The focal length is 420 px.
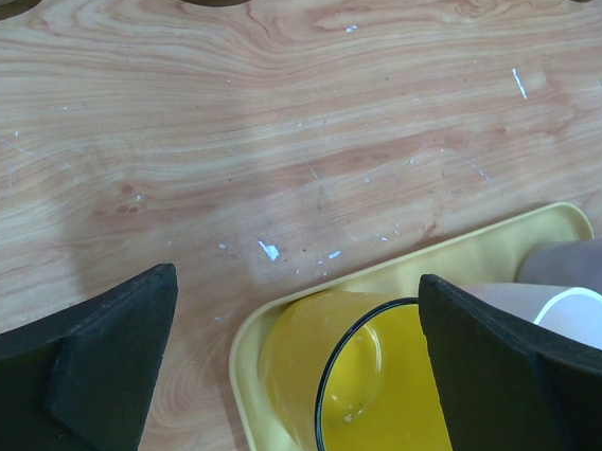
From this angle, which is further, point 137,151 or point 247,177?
point 247,177

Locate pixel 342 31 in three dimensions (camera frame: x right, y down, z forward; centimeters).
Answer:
(2.8, -12.9, 27.4)

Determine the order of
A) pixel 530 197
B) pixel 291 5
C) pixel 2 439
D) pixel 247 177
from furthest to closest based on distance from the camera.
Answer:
pixel 530 197, pixel 291 5, pixel 247 177, pixel 2 439

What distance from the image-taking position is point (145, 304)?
0.119 m

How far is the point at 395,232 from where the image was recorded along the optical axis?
0.276m

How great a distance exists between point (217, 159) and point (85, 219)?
0.076m

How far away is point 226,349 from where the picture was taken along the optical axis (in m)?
0.227

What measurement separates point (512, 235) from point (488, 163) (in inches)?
2.27

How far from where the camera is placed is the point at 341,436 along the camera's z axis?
0.731 feet

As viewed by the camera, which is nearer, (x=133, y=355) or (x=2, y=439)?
(x=2, y=439)

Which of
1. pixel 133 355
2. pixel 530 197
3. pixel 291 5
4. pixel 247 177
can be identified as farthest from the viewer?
pixel 530 197

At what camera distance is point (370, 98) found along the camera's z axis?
278 mm

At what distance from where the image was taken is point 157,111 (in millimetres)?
224

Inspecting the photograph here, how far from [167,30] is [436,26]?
0.194 m

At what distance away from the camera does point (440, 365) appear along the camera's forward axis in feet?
0.408

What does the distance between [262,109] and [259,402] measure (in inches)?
6.61

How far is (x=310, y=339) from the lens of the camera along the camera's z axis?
0.589ft

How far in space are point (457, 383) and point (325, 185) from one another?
165mm

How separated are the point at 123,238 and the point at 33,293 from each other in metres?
0.048

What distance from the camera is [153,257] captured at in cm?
21.6

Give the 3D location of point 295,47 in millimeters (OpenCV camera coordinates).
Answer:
(-4, -112, 259)

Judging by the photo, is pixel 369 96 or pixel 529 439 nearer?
pixel 529 439

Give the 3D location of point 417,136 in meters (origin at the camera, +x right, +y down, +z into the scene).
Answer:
(0.081, -0.063, 0.290)
